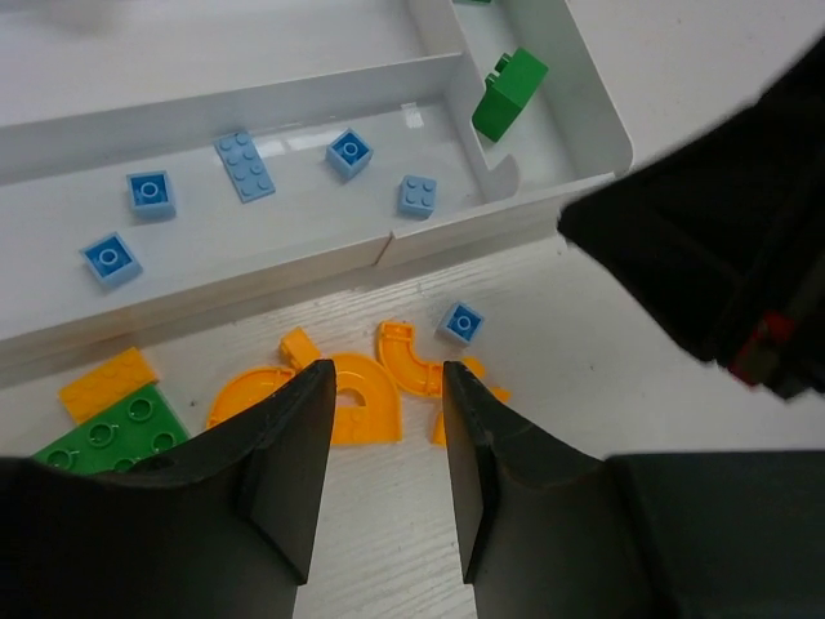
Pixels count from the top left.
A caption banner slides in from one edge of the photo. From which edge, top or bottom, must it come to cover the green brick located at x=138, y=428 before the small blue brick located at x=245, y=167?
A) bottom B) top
A) bottom
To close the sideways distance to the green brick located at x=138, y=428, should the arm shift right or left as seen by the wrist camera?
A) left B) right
A) left
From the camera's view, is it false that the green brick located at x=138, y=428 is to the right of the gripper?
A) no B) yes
B) yes
